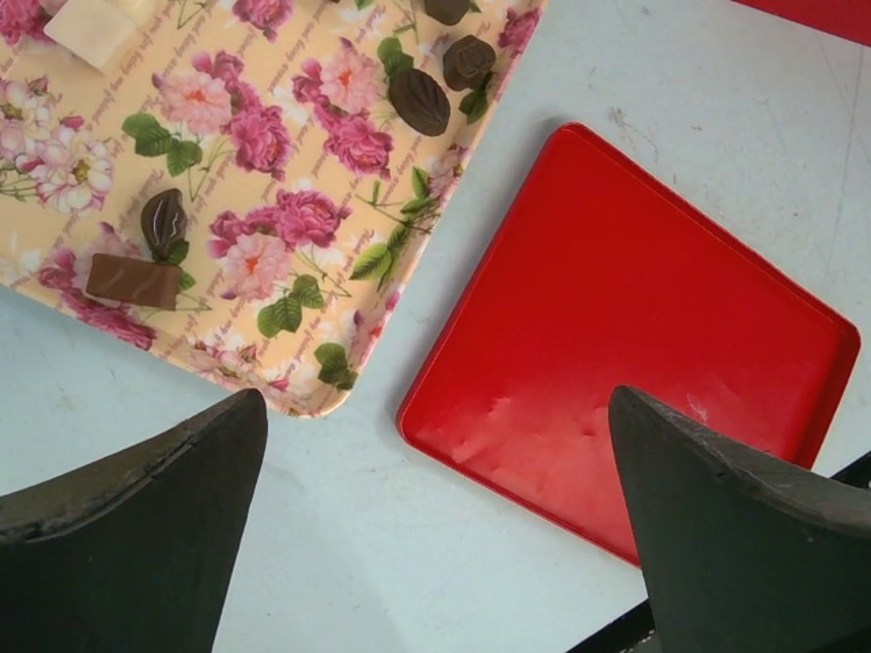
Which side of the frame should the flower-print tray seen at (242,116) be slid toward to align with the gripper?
right

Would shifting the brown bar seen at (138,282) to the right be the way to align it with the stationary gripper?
yes

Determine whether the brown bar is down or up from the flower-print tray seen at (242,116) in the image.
down

